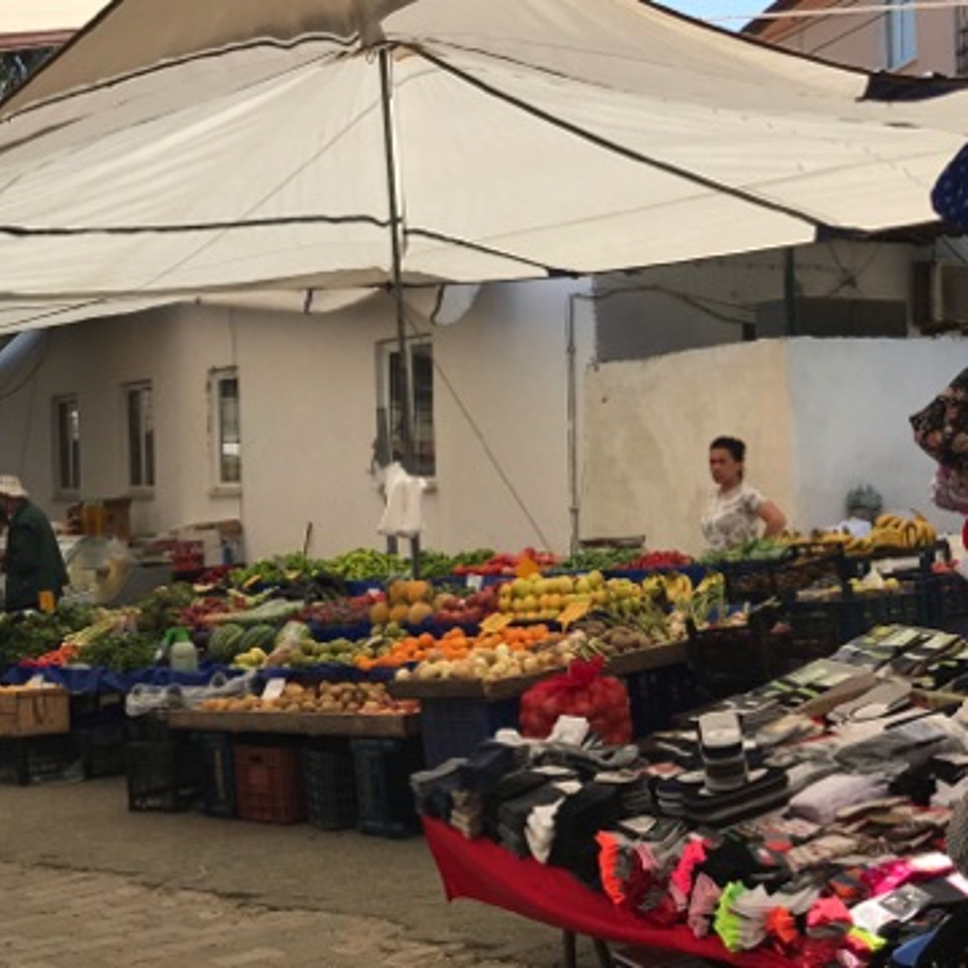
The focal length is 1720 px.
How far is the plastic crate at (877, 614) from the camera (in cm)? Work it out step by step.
Opposite edges: (842, 617), (925, 601)
True size ≈ 37.2 cm
Size in the image = √((925 - 842)² + (617 - 601)²) = 85 px
Distance = focal length · true size / size in the image = 1720 · 37.2 / 85 = 752.8 cm
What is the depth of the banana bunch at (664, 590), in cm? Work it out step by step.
Opposite edges: (643, 591), (692, 585)
True size ≈ 27.9 cm
Size in the image = √((692 - 643)² + (591 - 585)²) = 49 px
Distance = focal length · true size / size in the image = 1720 · 27.9 / 49 = 979.3 cm
